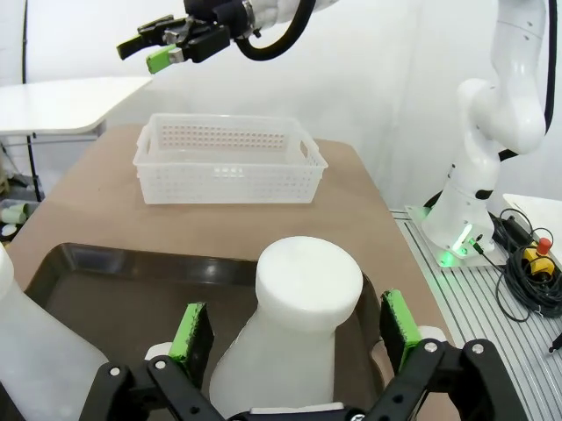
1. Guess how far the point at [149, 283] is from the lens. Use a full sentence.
The depth of the point at [149, 283] is 330 mm.
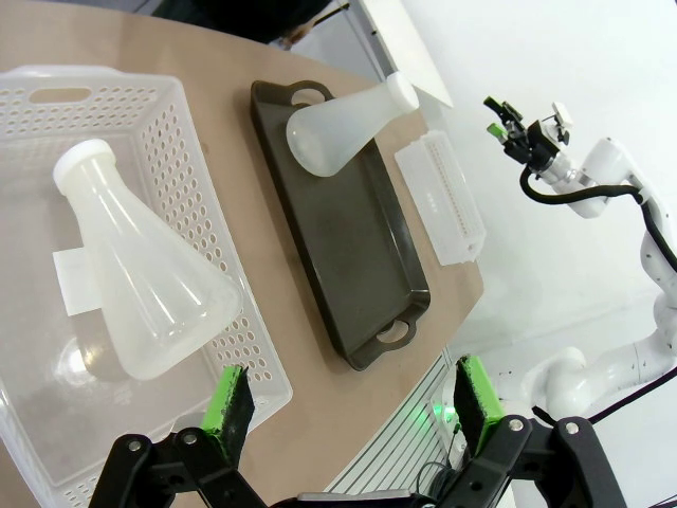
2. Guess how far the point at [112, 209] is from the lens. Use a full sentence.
The depth of the point at [112, 209] is 233 mm.
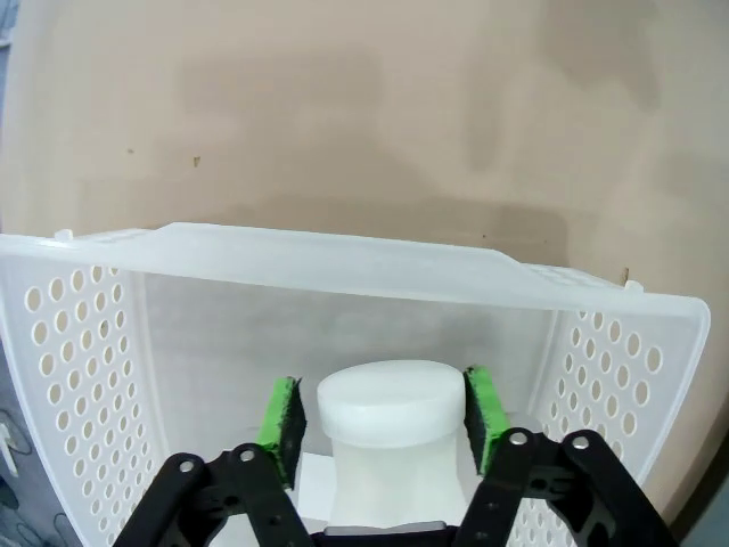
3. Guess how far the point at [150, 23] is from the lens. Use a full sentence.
The depth of the point at [150, 23] is 134 mm.
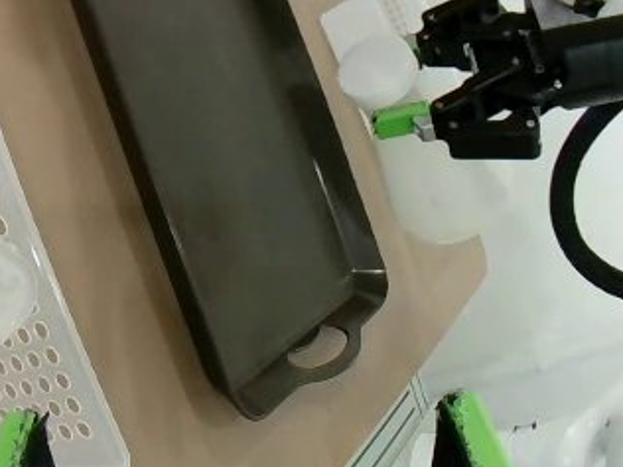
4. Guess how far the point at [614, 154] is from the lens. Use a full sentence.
The depth of the point at [614, 154] is 1577 mm.
